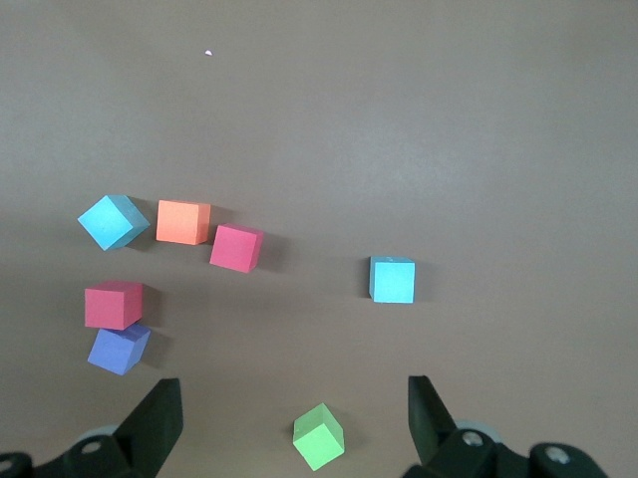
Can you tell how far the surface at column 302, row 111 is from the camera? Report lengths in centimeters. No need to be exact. Roughly 60 cm from the viewpoint.
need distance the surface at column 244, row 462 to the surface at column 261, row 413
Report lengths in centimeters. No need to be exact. Around 10 cm.
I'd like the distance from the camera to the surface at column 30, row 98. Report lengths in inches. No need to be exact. Around 24 in.
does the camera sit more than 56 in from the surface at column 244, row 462 no
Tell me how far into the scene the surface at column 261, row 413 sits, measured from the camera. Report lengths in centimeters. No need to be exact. Somewhere near 66 cm.
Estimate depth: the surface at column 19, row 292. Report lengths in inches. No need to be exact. Approximately 25 in.
